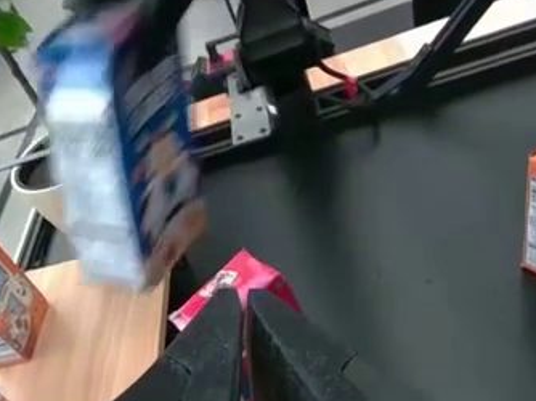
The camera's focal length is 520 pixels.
Input: The plant pot at 32,183 is the target. Does the blue box at 124,167 need to go farther from the camera or closer to it to reach it? Answer with one word.
Output: farther
Input: The red cereal box at 246,273: which way does the plant pot at 32,183 have to move to get there, right or left?
Output: right
Input: Image-space vertical direction needed to move the red cereal box at 246,273 onto the blue box at 124,167: up or down?
Output: up
Input: Quick check: is the blue box at 124,167 more than 14 centimetres wide?
Output: no
Input: The blue box at 124,167 is the goal; which way does the red cereal box at 246,273 move relative to the camera: farther or closer?
Output: closer
Input: Left or right: which way does the plant pot at 32,183 travel to reach the blue box at 124,167 in this shot?
Output: right
